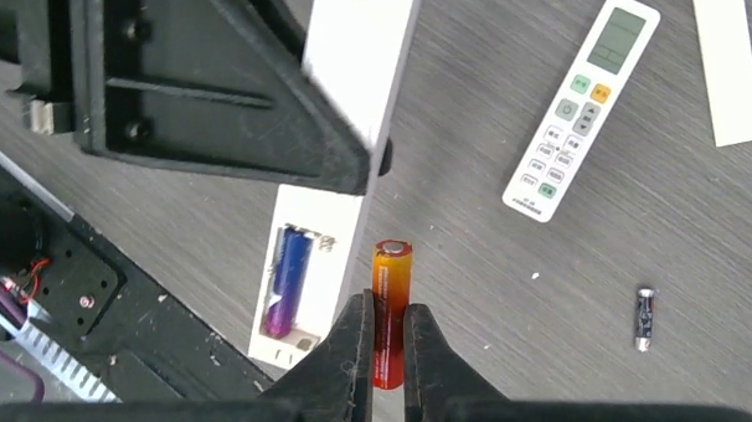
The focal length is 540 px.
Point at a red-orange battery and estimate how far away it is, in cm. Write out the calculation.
Position in the image: (392, 253)
Edges: (386, 389), (393, 240)
Apparent size = √((393 - 386)² + (389 - 240)²) = 149 px
Actual size ≈ 3.8 cm
Depth = focal length × actual size / apparent size = 540 × 3.8 / 149 = 13.8 cm
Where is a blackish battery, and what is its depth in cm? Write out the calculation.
Position in the image: (644, 296)
Edges: (643, 352), (646, 288)
Apparent size = √((646 - 643)² + (352 - 288)²) = 64 px
Actual size ≈ 4.3 cm
Depth = focal length × actual size / apparent size = 540 × 4.3 / 64 = 36.3 cm
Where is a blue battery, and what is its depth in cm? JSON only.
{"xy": [294, 241], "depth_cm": 18.8}
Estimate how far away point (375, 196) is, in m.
0.394
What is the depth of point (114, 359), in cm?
44.2
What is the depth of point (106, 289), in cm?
43.5
